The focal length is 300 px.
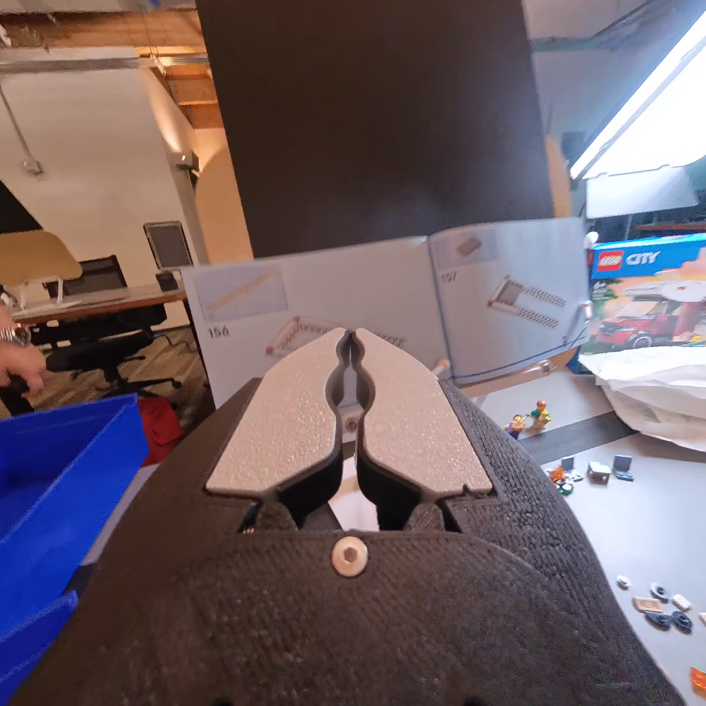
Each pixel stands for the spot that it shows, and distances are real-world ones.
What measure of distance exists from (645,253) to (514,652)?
63.8cm

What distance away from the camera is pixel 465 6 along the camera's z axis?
258 mm

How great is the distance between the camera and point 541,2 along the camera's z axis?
327.8 centimetres

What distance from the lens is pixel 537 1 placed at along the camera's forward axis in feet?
10.66

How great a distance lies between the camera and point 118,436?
1.331 feet

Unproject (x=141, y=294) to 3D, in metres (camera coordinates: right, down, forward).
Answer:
(-1.060, -0.298, 1.501)

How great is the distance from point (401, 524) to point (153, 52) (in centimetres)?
494.1

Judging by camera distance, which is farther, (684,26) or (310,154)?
(684,26)

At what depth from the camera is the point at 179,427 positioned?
177.4 cm

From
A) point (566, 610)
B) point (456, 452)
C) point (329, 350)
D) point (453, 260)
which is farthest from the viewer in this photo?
point (453, 260)

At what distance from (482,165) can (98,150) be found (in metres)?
4.82

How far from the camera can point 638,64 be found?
374.7 centimetres

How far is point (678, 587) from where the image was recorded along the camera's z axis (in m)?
0.24

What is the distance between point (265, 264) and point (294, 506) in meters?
0.18

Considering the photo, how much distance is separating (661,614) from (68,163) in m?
5.19

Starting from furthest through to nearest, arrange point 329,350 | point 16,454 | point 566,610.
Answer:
1. point 16,454
2. point 329,350
3. point 566,610

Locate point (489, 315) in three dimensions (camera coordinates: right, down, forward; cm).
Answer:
(11.7, -3.2, 25.4)

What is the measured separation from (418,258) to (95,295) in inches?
80.01

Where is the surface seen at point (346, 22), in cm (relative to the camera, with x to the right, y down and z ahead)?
(-0.5, -25.8, 23.1)

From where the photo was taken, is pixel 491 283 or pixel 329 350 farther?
pixel 491 283

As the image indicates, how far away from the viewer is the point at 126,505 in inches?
15.60

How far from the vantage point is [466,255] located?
245 mm

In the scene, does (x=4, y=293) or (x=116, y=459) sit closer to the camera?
(x=116, y=459)
